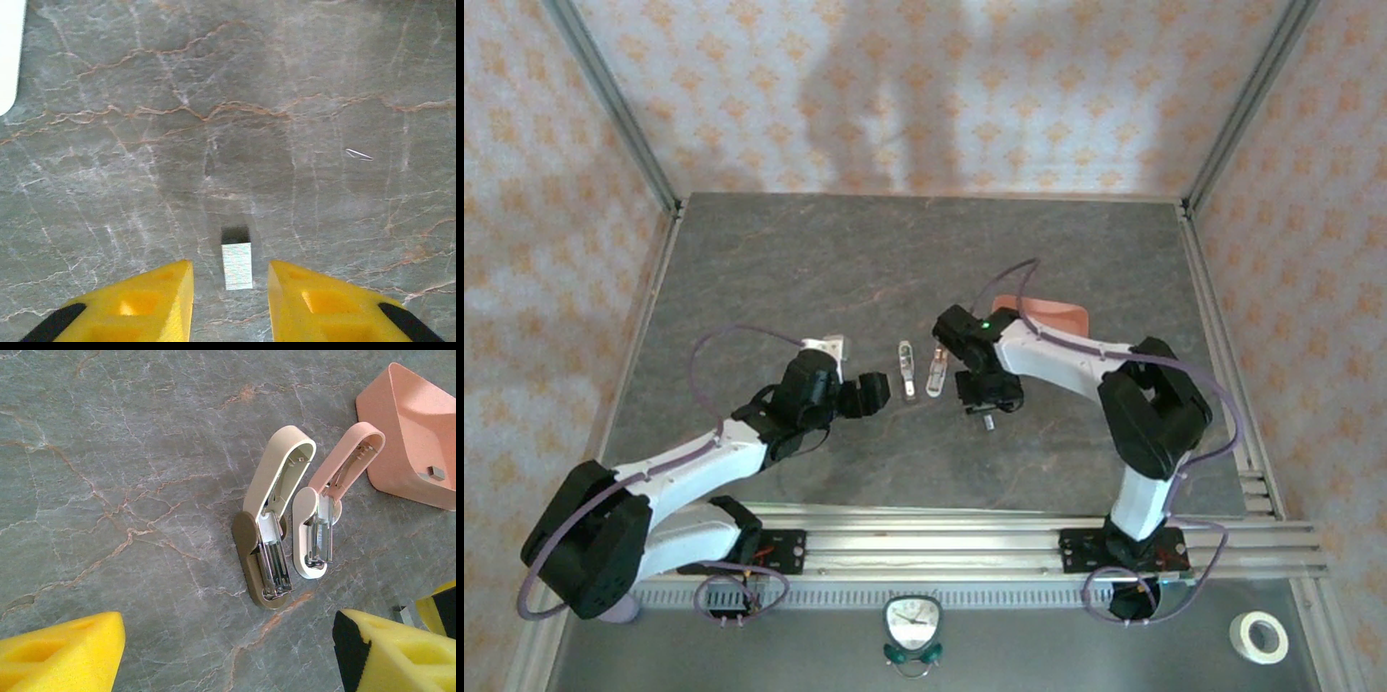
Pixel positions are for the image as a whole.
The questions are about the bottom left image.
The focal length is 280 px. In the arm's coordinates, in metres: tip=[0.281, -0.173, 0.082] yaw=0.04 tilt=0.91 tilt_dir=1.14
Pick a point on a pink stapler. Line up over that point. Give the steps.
Pink stapler: at (322, 517)
Where the gripper would land: (163, 622)
Error right in the image ≈ 0.110 m
Error up in the image ≈ 0.072 m
Image right, in the arm's axes = (cos(yaw), sin(yaw)) = (cos(0.04), sin(0.04)) = (0.999, 0.040)
Image up, in the arm's axes = (-sin(yaw), cos(yaw)) = (-0.040, 0.999)
Move = error right * image right + error up * image up = 0.110 * (0.999, 0.040) + 0.072 * (-0.040, 0.999) = (0.107, 0.076) m
New position = tip + move = (0.281, -0.173) + (0.107, 0.076) = (0.388, -0.097) m
Length of the move = sqrt(0.107^2 + 0.076^2) = 0.131 m
Lined up before the move (within 0.02 m)? 0.131 >= 0.02, so no
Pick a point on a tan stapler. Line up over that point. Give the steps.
Tan stapler: at (269, 542)
Where the gripper would land: (163, 622)
Error right in the image ≈ 0.059 m
Error up in the image ≈ 0.047 m
Image right, in the arm's axes = (cos(yaw), sin(yaw)) = (cos(0.04), sin(0.04)) = (0.999, 0.040)
Image up, in the arm's axes = (-sin(yaw), cos(yaw)) = (-0.040, 0.999)
Move = error right * image right + error up * image up = 0.059 * (0.999, 0.040) + 0.047 * (-0.040, 0.999) = (0.057, 0.049) m
New position = tip + move = (0.281, -0.173) + (0.057, 0.049) = (0.338, -0.124) m
Length of the move = sqrt(0.057^2 + 0.049^2) = 0.075 m
Lined up before the move (within 0.02 m)? 0.075 >= 0.02, so no
